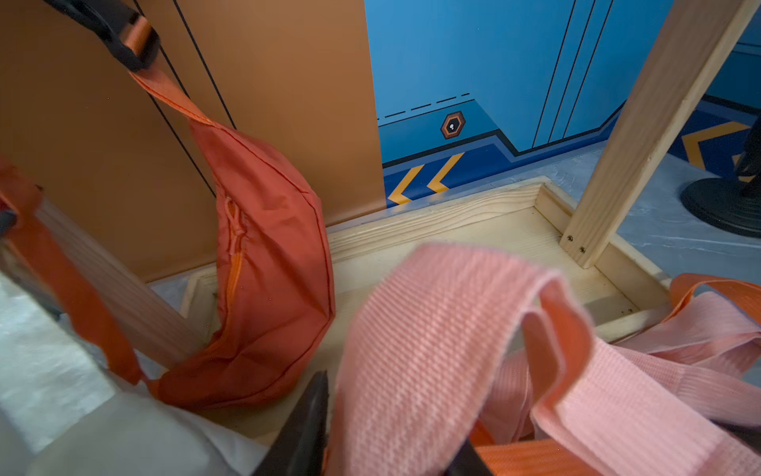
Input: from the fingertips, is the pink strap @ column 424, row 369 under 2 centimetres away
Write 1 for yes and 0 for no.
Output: 0
